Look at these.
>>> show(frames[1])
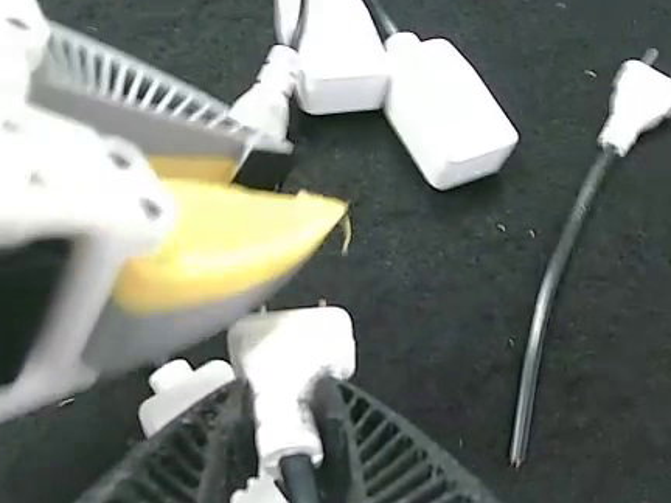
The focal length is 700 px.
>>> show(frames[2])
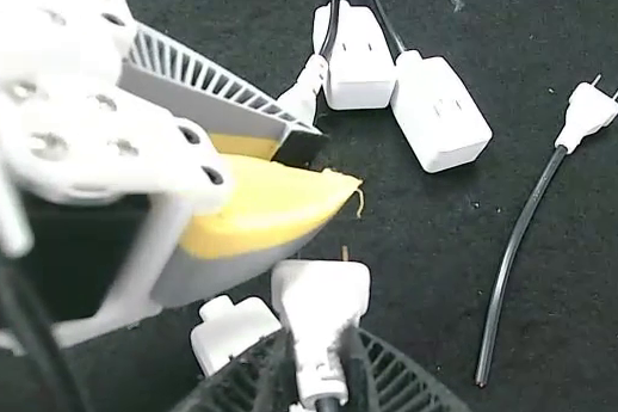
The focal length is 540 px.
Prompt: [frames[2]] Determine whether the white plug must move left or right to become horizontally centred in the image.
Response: left

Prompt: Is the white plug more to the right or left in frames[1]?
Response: right

